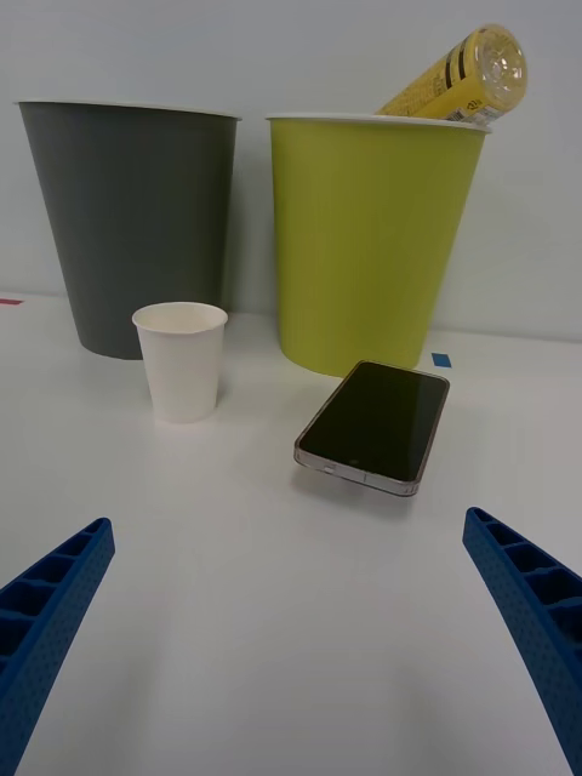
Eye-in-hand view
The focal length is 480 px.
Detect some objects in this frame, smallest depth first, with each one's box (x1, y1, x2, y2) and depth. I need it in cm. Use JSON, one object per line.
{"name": "black smartphone", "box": [295, 361, 450, 496], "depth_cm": 32.2}
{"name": "white paper cup", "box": [132, 302, 228, 423], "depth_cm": 34.5}
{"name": "yellow plastic bottle", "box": [377, 24, 527, 125], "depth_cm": 34.6}
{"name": "yellow-green trash bin", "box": [269, 114, 489, 376], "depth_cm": 39.4}
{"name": "dark gray trash bin", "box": [18, 102, 238, 359], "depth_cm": 40.2}

